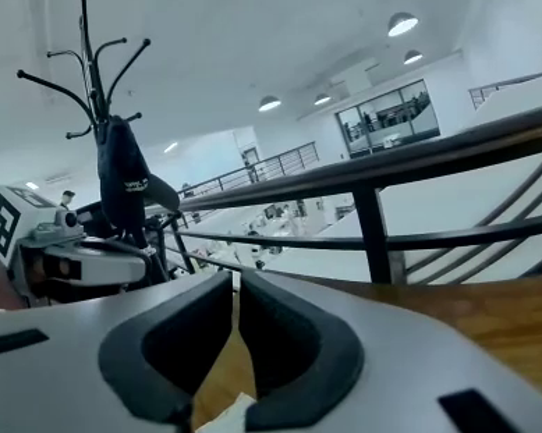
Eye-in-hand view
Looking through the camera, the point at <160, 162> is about 460 centimetres away.
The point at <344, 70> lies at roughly 512 centimetres from the camera.
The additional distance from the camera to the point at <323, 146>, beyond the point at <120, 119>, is 652 centimetres.
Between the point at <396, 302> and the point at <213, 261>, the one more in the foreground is the point at <396, 302>.
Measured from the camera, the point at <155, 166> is 456 centimetres away.
